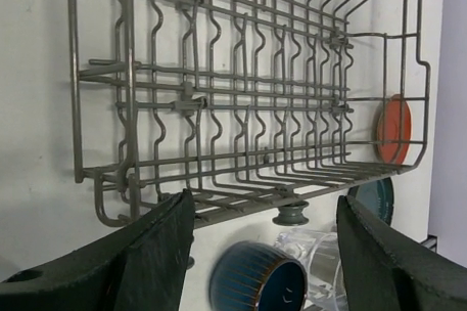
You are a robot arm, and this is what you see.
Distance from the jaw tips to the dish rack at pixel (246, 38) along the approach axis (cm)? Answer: Approx. 24.4cm.
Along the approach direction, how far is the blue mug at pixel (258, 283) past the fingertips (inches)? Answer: About 1.9in.
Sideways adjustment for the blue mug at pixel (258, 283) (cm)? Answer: It comes to 1.4cm left.
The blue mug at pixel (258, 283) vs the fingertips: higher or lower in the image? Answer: The blue mug at pixel (258, 283) is lower in the image.
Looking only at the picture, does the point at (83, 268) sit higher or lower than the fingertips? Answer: The point at (83, 268) is lower in the picture.
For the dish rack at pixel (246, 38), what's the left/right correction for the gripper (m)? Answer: About 0.030m left, I think.
